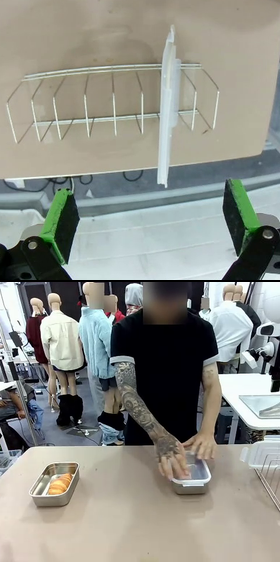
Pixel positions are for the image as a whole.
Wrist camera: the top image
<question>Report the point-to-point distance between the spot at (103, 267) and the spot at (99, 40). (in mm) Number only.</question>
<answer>1338</answer>
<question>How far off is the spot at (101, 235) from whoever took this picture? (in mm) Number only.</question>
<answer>1574</answer>
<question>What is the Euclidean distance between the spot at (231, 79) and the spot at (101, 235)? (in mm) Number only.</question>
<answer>1401</answer>
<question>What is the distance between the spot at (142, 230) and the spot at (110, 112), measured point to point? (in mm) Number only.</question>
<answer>1284</answer>
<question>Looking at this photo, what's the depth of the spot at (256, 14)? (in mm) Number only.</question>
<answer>381</answer>
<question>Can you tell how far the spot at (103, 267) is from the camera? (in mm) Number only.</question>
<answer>1379</answer>
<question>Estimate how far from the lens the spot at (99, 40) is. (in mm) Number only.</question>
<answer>394</answer>
